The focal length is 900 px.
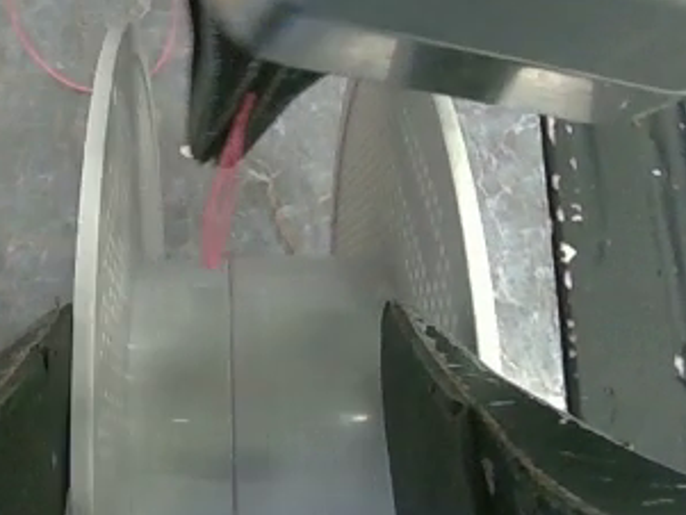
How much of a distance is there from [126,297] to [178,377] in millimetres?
20

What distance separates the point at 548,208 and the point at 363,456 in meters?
0.217

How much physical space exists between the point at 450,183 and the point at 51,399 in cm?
7.8

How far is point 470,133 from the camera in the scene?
0.389 meters

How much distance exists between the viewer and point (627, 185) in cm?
38.6

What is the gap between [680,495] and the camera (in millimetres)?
79

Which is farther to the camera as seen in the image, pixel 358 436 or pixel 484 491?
pixel 358 436

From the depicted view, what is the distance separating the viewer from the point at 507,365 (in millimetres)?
352

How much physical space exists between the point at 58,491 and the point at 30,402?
0.022 m

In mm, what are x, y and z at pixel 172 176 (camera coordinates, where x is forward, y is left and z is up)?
(364, 71, 34)

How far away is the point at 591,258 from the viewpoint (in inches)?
14.64

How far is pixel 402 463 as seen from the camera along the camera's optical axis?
13.8cm

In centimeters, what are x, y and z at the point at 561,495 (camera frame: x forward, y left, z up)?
(7.8, -1.8, -2.0)

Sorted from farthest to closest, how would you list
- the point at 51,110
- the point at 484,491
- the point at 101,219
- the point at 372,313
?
the point at 51,110 → the point at 372,313 → the point at 101,219 → the point at 484,491

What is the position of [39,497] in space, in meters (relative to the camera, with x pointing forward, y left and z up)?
(0.115, 0.040, -0.032)

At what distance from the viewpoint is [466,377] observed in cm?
11.4

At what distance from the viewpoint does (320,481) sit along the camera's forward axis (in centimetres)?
18.7

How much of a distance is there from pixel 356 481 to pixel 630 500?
11.6 centimetres

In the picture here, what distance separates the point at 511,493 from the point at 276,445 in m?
0.105

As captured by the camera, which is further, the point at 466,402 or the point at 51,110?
the point at 51,110

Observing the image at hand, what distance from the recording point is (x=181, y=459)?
0.595ft

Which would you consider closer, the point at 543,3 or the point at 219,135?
the point at 543,3

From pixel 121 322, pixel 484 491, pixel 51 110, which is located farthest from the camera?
pixel 51 110
